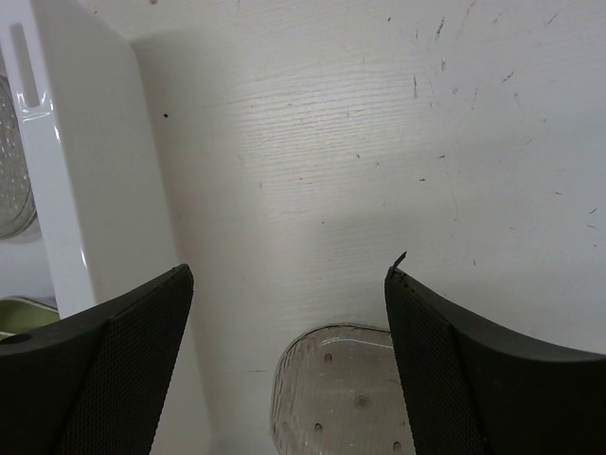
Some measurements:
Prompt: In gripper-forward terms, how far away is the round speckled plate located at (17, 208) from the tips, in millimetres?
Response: 142 mm

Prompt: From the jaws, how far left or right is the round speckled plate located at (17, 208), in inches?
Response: 9.9 in to the left

